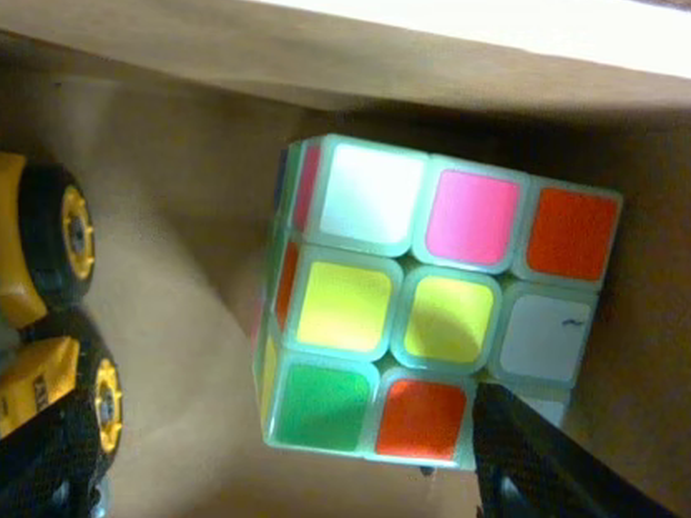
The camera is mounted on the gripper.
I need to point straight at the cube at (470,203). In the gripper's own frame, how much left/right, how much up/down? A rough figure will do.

0.04 meters right and 0.03 meters up.

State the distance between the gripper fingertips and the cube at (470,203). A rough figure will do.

0.05 meters.

